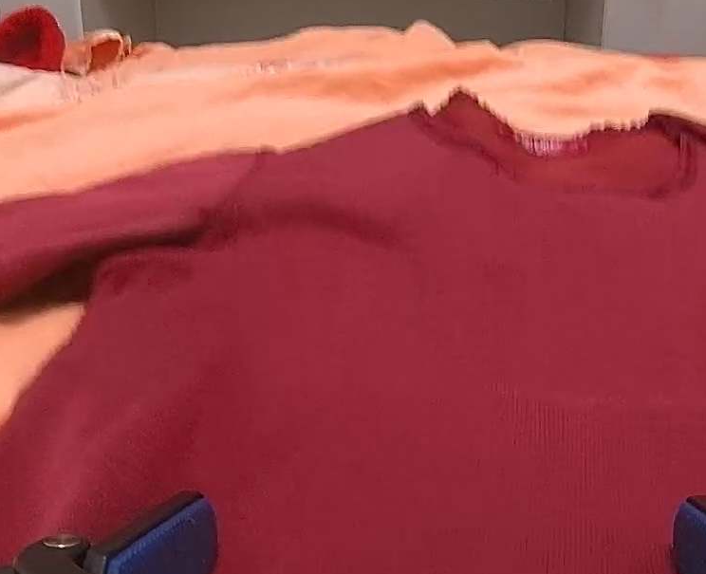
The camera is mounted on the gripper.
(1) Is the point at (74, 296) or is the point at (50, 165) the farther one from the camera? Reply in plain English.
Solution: Of the point at (74, 296) and the point at (50, 165), the one farther from the camera is the point at (50, 165).
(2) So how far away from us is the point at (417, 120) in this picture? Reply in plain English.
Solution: The distance from the camera to the point at (417, 120) is 0.412 metres.
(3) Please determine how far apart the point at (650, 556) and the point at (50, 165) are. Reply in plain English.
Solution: Measured in 3D, the distance from the point at (650, 556) to the point at (50, 165) is 0.405 metres.
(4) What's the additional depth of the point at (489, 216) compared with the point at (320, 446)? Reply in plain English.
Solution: The camera's distance to the point at (489, 216) is greater than its distance to the point at (320, 446) by 0.131 metres.
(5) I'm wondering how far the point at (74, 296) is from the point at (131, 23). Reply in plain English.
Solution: The straight-line distance between the point at (131, 23) and the point at (74, 296) is 1.989 metres.
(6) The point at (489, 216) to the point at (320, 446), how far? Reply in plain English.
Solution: The distance separating the point at (489, 216) and the point at (320, 446) is roughly 0.166 metres.
